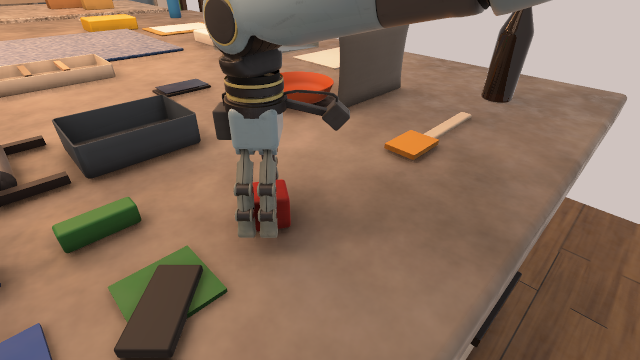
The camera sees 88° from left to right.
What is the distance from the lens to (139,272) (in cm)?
37.0

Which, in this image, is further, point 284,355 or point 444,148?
point 444,148

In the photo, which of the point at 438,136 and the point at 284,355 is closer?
the point at 284,355

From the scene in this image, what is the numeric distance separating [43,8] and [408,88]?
2771 mm

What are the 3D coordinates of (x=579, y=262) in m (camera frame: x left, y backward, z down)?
(-1.300, -1.657, 0.413)

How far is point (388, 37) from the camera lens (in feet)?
2.686

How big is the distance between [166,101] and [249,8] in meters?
0.497

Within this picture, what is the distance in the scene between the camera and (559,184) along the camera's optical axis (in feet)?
1.785

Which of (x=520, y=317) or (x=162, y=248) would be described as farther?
(x=520, y=317)

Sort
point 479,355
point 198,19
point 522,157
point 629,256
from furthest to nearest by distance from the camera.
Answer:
point 198,19
point 629,256
point 479,355
point 522,157

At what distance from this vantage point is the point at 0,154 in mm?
527

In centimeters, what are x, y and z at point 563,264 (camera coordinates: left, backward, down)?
(-121.1, -164.5, 42.0)

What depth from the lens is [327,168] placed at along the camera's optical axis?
0.575m

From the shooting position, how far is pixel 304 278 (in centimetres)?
37.3

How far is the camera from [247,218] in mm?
372

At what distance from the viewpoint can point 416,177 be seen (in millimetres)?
555

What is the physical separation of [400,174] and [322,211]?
16.8cm

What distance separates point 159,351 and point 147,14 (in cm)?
253.7

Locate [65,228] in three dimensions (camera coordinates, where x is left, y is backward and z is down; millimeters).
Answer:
(303, -393, 58)

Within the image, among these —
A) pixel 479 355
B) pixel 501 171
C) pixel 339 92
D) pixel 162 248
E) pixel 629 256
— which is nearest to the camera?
pixel 162 248

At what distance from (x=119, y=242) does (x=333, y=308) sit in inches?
11.12

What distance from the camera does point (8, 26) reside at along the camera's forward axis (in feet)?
5.764

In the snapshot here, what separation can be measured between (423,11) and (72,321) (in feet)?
1.355
